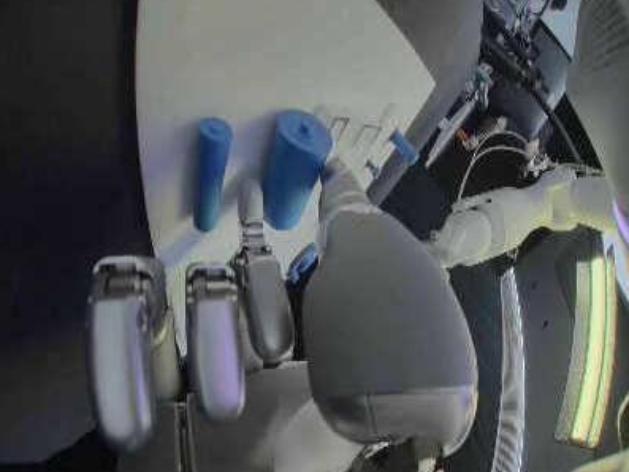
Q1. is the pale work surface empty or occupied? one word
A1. Occupied

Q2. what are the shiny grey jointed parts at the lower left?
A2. They are the fingers of a robot hand.

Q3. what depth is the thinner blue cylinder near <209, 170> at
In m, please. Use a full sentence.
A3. The thinner blue cylinder near <209, 170> lies at roughly 0.087m from the camera.

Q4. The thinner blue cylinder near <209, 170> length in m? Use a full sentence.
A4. The estimated length of the thinner blue cylinder near <209, 170> is 0.049m.

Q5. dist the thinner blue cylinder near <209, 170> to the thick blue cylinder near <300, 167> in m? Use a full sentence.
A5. The distance from the thinner blue cylinder near <209, 170> to the thick blue cylinder near <300, 167> is 0.050m.

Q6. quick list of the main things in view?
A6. robot hand, blue cylinders, white table, cables

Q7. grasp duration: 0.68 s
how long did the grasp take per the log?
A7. 0.68 s

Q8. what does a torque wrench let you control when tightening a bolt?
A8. the tightening torque

